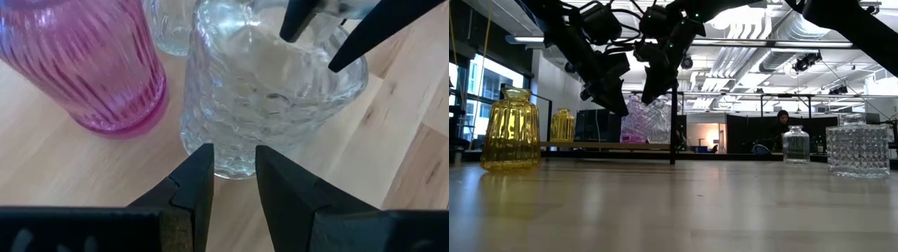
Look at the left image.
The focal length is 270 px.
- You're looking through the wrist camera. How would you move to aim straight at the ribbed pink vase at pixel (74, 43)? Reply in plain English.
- The in-plane displacement between the gripper axis and the ribbed pink vase at pixel (74, 43) amounts to 6.3 cm to the left and 4.5 cm up.
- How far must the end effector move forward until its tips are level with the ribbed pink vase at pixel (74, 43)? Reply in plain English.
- Measured along the approach axis, the fingertips are short of the ribbed pink vase at pixel (74, 43) by 0.5 cm.
